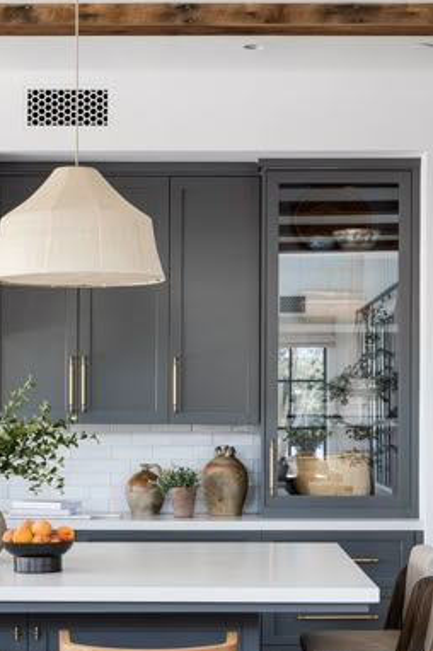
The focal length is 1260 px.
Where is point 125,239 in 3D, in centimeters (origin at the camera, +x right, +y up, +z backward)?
(-27, 25, -375)

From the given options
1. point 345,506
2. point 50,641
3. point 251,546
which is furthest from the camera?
point 345,506

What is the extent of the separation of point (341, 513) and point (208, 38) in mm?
2192

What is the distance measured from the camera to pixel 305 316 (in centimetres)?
588

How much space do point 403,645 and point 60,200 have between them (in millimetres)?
1796

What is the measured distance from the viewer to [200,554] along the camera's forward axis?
4.18 meters

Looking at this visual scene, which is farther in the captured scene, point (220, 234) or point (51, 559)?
point (220, 234)

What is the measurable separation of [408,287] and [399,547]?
120 cm

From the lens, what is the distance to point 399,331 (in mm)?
5813

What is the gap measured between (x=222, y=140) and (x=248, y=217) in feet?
1.41

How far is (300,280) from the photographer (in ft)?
19.3

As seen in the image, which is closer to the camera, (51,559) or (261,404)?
(51,559)

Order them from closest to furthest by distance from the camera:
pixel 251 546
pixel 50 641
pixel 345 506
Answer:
pixel 50 641
pixel 251 546
pixel 345 506

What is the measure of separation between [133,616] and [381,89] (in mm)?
3042

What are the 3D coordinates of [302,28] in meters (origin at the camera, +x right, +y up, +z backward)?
(0.33, 1.15, -4.97)

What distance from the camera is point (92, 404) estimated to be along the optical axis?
5.96 m

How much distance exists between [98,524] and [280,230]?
159 centimetres

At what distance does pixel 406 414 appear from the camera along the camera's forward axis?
5768 millimetres

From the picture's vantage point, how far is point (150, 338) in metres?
5.99

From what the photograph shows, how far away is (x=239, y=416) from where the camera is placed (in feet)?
19.5

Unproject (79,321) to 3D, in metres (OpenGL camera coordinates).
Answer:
(-0.65, 0.02, -5.99)

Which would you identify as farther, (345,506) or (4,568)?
(345,506)

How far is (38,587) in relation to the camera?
339 cm
